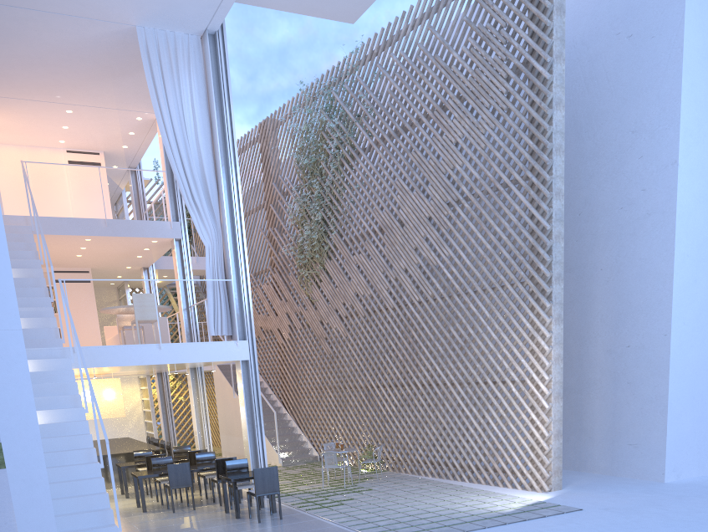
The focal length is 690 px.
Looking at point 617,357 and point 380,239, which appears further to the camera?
point 380,239

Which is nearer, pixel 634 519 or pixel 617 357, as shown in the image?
pixel 634 519

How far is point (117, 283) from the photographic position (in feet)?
35.8

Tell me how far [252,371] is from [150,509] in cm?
151

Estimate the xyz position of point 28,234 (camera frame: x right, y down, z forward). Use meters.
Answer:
(-3.05, -0.24, 7.11)

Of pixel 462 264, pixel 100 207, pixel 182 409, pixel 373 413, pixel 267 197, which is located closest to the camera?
pixel 462 264

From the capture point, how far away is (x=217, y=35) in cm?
654

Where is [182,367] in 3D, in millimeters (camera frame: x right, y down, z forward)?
(-1805, 1017, 7419)

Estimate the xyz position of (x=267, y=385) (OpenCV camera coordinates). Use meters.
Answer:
(-1.21, 1.57, 9.72)

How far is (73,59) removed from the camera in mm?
6862

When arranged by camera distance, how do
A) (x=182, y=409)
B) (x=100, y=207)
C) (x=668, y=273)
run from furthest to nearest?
(x=182, y=409) → (x=100, y=207) → (x=668, y=273)

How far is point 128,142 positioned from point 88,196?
0.77 m

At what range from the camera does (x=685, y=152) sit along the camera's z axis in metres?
5.99

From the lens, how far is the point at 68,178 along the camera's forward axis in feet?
29.2

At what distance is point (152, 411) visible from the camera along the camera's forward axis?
10466 millimetres

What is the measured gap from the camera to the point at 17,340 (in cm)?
370

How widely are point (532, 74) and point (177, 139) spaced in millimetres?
2781

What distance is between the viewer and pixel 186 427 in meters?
12.5

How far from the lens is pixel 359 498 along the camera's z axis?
18.6 ft

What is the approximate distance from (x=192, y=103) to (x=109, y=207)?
120 inches

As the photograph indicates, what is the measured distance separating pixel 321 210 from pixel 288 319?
1499 millimetres

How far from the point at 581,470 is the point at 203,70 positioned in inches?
187
